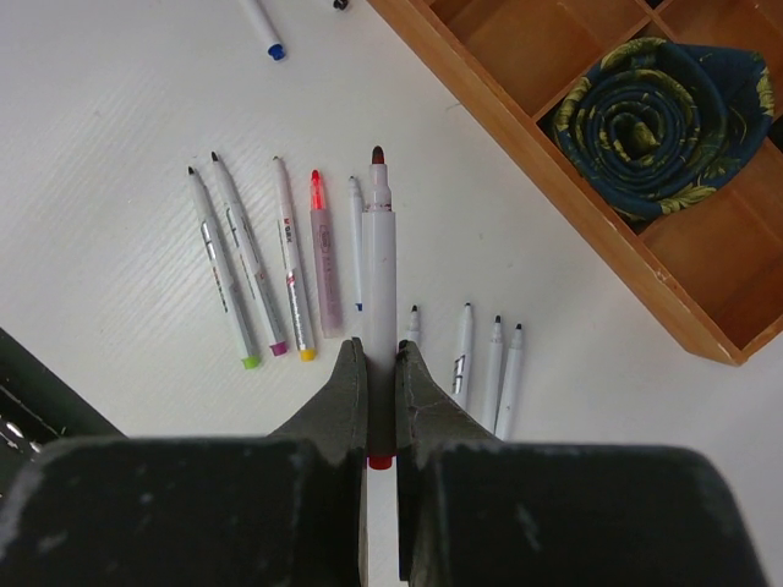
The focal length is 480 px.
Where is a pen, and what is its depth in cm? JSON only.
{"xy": [226, 287], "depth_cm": 29.9}
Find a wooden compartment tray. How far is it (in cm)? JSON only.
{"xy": [705, 265], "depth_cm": 29.5}
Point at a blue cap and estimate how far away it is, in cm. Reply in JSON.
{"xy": [278, 54], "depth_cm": 29.3}
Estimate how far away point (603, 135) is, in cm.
25.9
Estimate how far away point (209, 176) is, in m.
0.304
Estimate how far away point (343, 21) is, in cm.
29.7
